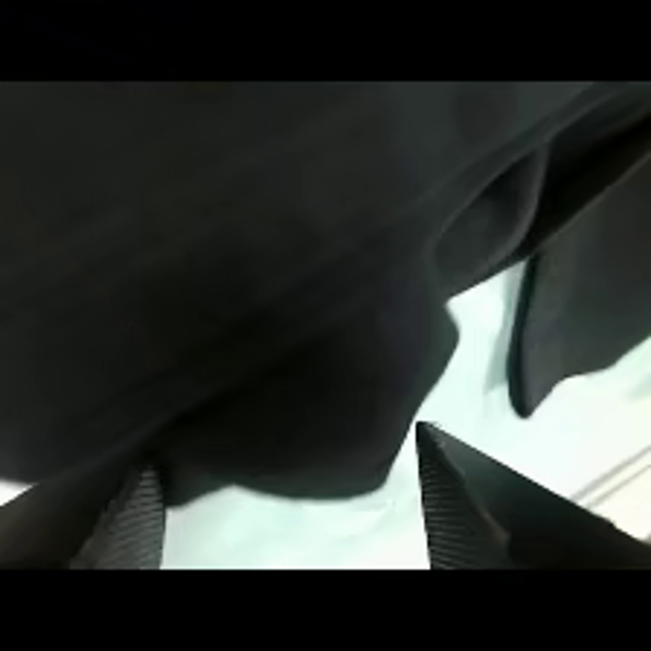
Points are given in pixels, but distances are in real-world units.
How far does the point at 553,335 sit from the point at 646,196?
6.0 cm

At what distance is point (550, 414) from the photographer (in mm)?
300

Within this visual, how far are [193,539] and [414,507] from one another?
0.326 ft

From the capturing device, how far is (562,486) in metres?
0.347

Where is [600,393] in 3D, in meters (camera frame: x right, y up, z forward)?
(0.137, -0.026, 0.322)

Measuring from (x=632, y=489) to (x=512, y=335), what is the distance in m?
0.218

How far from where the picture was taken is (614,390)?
0.329 meters

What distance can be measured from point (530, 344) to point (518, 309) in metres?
0.021

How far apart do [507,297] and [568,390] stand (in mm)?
86

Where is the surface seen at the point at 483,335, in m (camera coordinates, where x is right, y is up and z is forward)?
(0.062, 0.000, 0.240)

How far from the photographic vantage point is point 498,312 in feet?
0.781

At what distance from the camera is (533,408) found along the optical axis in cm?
28.4

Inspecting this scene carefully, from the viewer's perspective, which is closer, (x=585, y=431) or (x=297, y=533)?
(x=297, y=533)

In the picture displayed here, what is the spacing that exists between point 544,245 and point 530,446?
107 mm

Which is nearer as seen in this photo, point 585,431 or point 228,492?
point 228,492

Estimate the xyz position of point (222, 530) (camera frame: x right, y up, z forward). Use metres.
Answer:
(-0.024, -0.057, 0.205)

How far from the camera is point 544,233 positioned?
0.225 meters

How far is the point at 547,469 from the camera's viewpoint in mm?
326

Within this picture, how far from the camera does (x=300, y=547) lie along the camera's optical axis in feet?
0.770

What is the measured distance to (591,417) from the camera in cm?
32.8

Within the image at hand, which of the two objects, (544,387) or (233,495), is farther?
(544,387)
